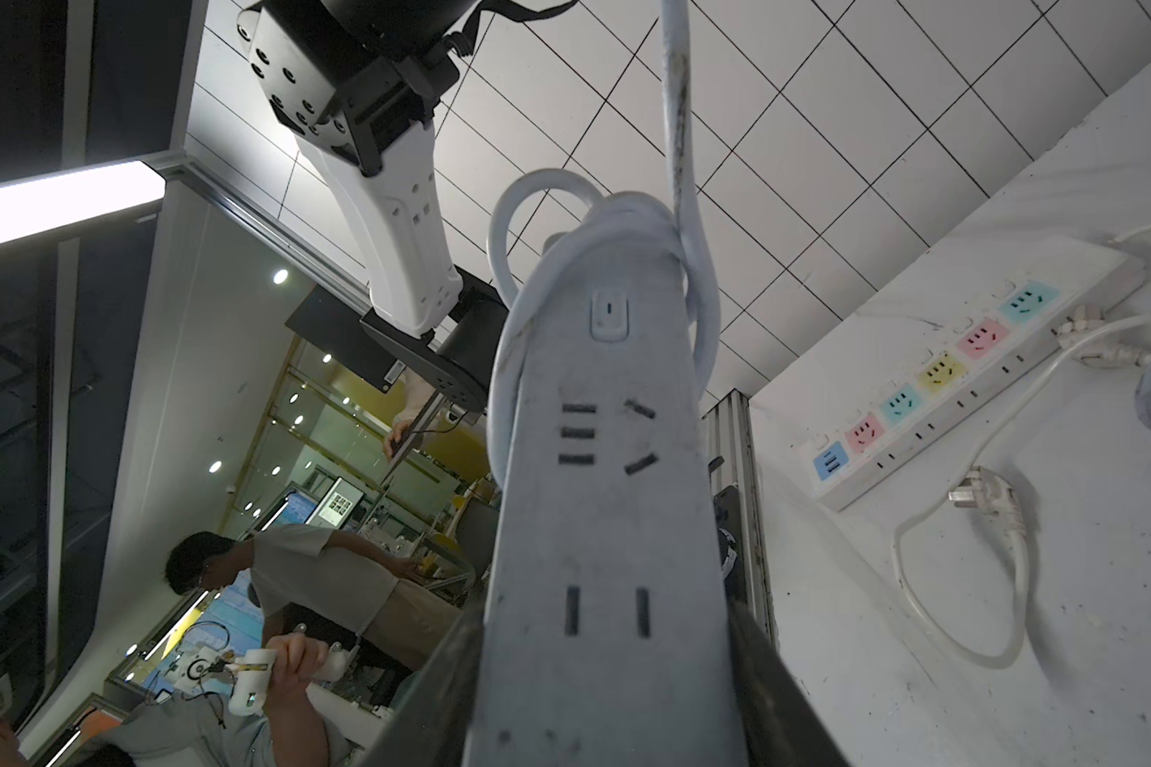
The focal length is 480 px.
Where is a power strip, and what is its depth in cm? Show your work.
Location: (992, 348)
Edges: (943, 335), (991, 397)
Size in pixels = sqrt((991 - 943)^2 + (397 - 335)^2) = 78 px
Actual size: about 6.7 cm
Distance from the camera = focal length * actual size / size in pixels = 480 * 6.7 / 78 = 41.2 cm
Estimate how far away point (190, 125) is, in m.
0.731
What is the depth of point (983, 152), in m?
0.592
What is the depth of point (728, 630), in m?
0.085
